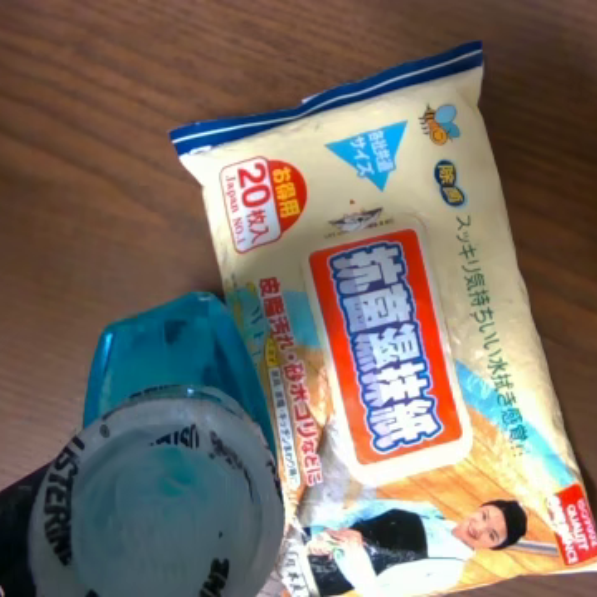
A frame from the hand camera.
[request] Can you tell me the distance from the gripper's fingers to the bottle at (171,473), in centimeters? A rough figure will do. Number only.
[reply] 3
